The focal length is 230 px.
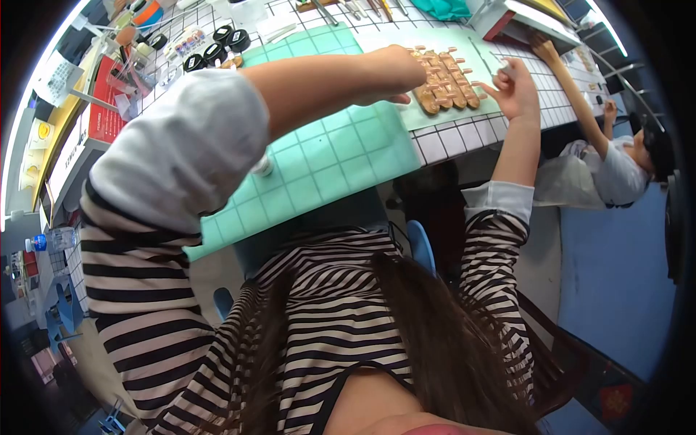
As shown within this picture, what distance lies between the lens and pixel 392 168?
0.295 meters

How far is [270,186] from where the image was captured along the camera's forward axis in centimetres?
29.2

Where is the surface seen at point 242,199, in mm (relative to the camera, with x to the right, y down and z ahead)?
(-136, -37, 291)

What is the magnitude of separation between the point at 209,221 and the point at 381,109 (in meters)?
0.299

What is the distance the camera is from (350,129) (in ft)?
0.948

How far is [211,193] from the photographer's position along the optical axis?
13.2cm

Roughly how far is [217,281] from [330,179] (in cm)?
107.4

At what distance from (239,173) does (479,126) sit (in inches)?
14.22

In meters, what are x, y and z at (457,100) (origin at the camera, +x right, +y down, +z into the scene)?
(0.185, -0.198, 0.278)

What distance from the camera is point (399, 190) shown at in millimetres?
864

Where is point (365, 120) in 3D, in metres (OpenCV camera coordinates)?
(0.035, -0.149, 0.289)

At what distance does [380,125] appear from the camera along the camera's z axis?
0.288 m

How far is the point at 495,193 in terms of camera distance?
270 millimetres

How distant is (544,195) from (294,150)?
871mm

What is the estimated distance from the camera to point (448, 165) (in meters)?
0.790

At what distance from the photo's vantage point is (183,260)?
15.7 cm

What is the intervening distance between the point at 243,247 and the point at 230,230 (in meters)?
0.243
